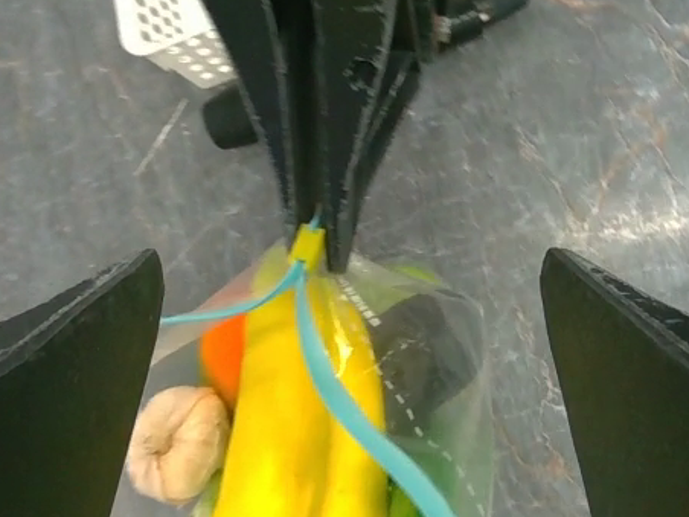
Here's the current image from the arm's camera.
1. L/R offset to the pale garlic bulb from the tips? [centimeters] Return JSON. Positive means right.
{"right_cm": -7.5}
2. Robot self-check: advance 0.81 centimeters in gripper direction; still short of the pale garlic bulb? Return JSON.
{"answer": true}
